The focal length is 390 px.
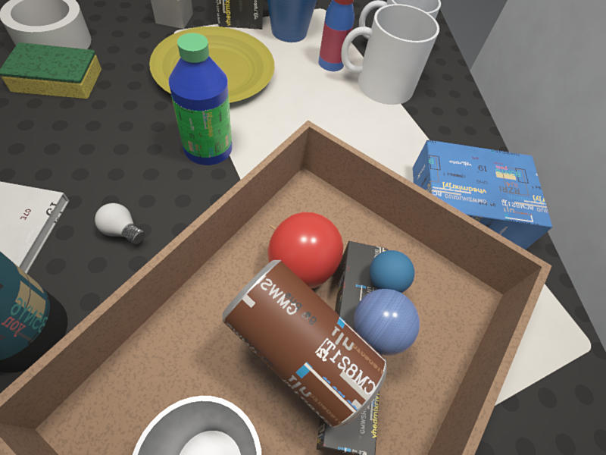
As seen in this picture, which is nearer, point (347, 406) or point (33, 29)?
point (347, 406)

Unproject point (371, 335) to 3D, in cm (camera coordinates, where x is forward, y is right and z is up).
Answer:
(32.0, 5.6, -8.9)

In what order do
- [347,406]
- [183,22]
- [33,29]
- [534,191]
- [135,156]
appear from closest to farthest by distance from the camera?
[347,406] < [534,191] < [135,156] < [33,29] < [183,22]

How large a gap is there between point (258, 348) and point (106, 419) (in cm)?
16.7

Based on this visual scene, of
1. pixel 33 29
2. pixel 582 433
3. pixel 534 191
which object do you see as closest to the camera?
pixel 582 433

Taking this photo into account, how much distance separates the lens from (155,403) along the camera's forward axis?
35.0cm

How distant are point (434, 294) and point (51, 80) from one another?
1.828ft

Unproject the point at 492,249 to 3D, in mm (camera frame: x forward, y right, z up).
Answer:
(407, 198, -23)

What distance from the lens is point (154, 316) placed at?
390 mm

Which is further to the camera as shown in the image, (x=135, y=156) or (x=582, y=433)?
(x=135, y=156)

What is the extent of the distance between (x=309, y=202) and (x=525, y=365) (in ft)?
0.97

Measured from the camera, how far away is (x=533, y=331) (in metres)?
0.43

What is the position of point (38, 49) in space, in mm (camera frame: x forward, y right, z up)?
(539, -366, 246)

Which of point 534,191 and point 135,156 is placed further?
point 135,156

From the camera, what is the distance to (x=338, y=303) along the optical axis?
395 millimetres

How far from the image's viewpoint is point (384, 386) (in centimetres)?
37.8

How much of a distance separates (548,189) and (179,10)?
28.86 inches

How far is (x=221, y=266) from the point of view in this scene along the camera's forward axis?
1.400 feet

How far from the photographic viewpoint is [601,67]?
24.73 inches

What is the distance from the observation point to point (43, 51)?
1.766ft

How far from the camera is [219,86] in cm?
42.1

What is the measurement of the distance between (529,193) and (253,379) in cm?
37.6

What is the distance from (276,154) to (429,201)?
0.17 metres
